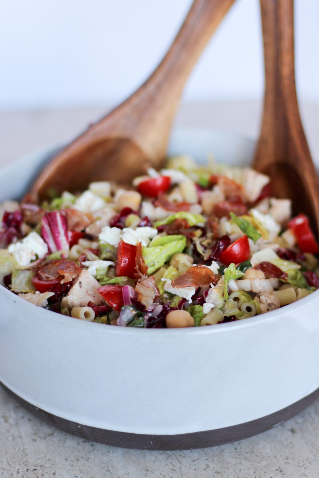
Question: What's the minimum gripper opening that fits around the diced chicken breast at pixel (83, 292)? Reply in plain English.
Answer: Roughly 0.7 inches.

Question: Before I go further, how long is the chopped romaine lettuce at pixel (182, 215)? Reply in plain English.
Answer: About 1.2 inches.

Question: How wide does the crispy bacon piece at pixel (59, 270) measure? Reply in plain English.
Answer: 0.5 inches

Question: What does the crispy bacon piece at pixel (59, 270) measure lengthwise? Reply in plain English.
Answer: Maybe 0.9 inches.

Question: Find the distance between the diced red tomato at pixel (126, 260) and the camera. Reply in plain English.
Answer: I'd estimate 15.5 inches.

